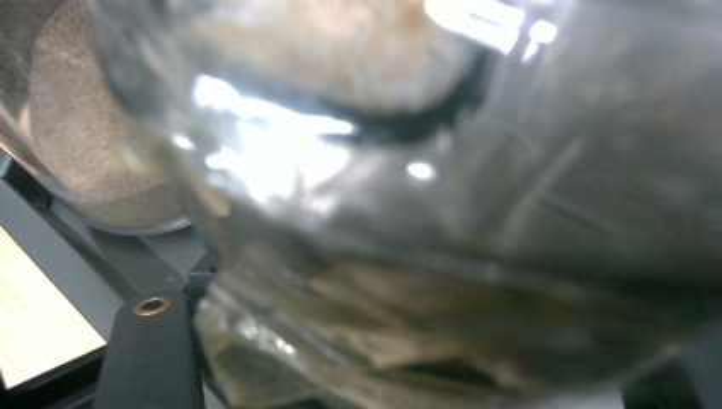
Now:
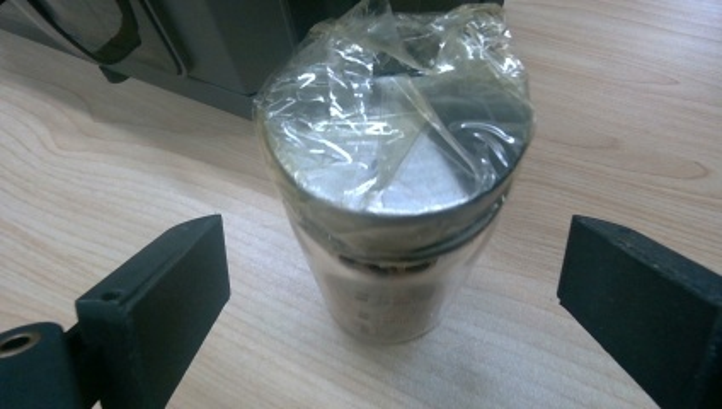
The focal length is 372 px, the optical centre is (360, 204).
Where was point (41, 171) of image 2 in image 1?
out of view
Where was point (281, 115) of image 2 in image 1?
moved
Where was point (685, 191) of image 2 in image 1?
out of view
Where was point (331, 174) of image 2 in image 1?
moved
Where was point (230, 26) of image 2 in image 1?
out of view
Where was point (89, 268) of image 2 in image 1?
out of view
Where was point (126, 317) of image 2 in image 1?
on the gripper
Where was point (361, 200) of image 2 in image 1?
moved
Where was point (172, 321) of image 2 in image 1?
on the gripper
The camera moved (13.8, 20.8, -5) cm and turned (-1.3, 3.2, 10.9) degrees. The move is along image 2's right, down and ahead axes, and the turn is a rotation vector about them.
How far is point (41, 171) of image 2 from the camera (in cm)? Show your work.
In image 1: out of view, so can't triangulate
Estimated depth: about 19.0 cm
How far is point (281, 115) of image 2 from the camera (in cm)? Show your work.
In image 1: it moved, so can't triangulate
Estimated depth: about 6.6 cm
